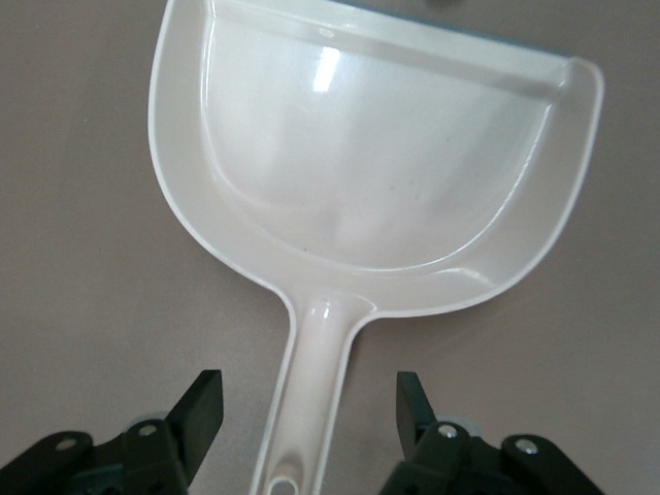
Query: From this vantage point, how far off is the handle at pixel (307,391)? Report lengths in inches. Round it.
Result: approx. 8 in
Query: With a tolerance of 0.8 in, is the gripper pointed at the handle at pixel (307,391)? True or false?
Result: true
